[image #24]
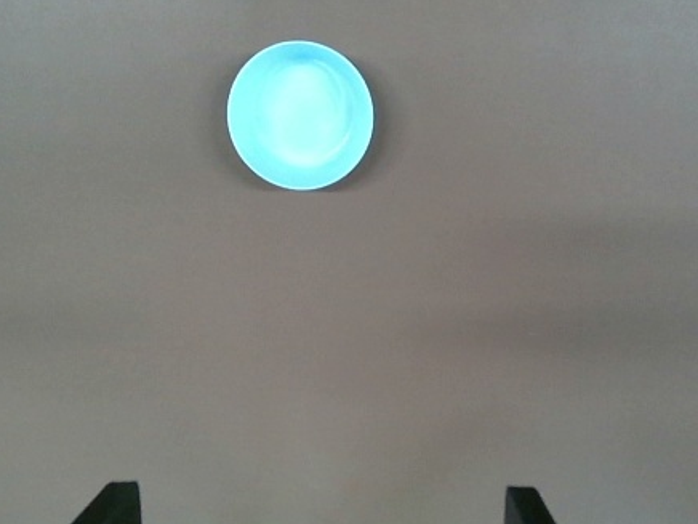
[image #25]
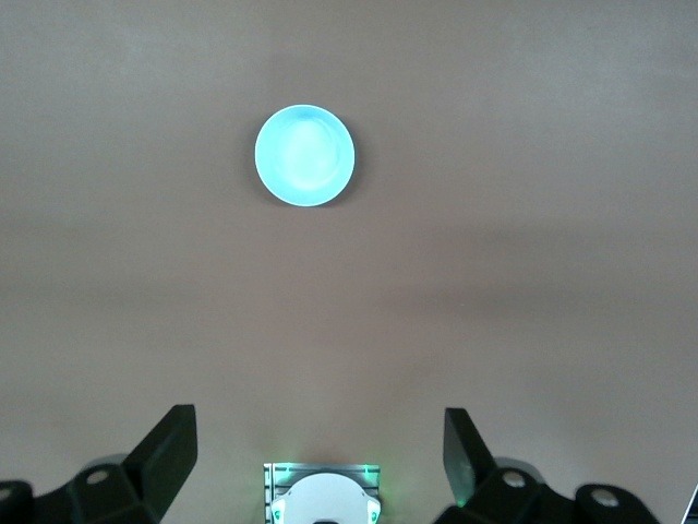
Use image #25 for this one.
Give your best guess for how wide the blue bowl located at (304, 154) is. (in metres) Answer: About 0.12 metres.
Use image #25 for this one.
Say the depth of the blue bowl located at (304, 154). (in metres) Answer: The blue bowl located at (304, 154) sits about 0.55 metres away.
